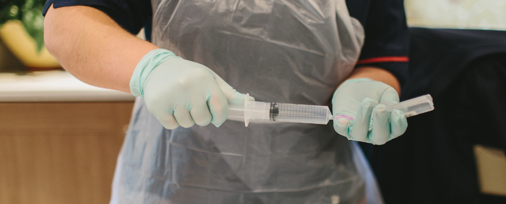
Q1. What's the z-distance of pixel (190, 12) from the camera?
A1. Roughly 21.5 inches

Q2. Checking: how far is pixel (291, 52) from pixel (298, 163)?
A2. Roughly 8.4 inches

Q3. Okay, the light green nitrile glove at (181, 90) versus pixel (298, 163): which one's closer to the camera?
A3. The light green nitrile glove at (181, 90)

Q4. Compute the depth of pixel (291, 52) in camera coordinates.
A4. Roughly 22.2 inches

Q5. I need the actual distance from the light green nitrile glove at (181, 90) to pixel (270, 144), not the on-screen one.
A5. Roughly 8.4 inches

Q6. What's the z-distance of pixel (270, 144) from the camera?
A6. Roughly 23.0 inches

